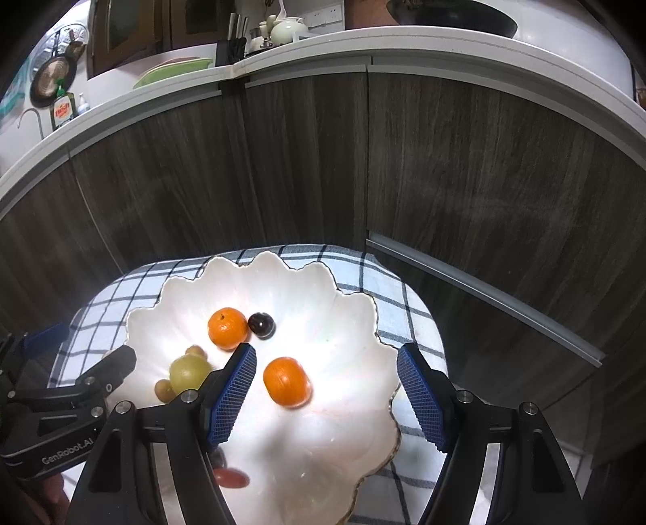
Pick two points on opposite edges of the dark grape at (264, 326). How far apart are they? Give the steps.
True size ≈ 3.0 cm
Endpoints: (252, 314), (272, 334)
Size in pixels = sqrt((272 - 252)^2 + (334 - 314)^2) = 28 px
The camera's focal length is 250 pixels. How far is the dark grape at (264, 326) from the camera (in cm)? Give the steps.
Distance = focal length * true size / size in pixels = 250 * 3.0 / 28 = 26.8 cm
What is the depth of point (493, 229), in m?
0.310
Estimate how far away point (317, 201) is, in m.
0.543
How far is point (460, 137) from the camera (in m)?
0.267
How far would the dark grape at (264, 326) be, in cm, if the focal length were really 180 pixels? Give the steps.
Distance = focal length * true size / size in pixels = 180 * 3.0 / 28 = 19.3 cm
